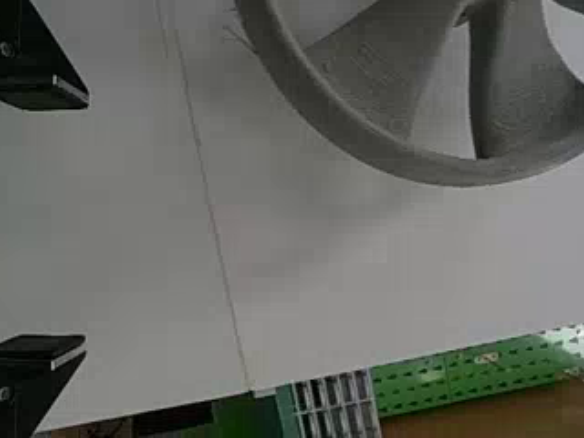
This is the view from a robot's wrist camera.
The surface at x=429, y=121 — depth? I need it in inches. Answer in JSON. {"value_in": 13.5}
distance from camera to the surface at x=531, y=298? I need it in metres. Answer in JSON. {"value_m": 0.357}
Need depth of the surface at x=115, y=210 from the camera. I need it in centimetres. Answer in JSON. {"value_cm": 32.6}
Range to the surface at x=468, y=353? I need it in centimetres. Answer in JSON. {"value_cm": 126.6}
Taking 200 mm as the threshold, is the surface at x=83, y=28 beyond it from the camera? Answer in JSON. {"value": true}
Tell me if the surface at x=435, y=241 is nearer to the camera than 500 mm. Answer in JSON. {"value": true}
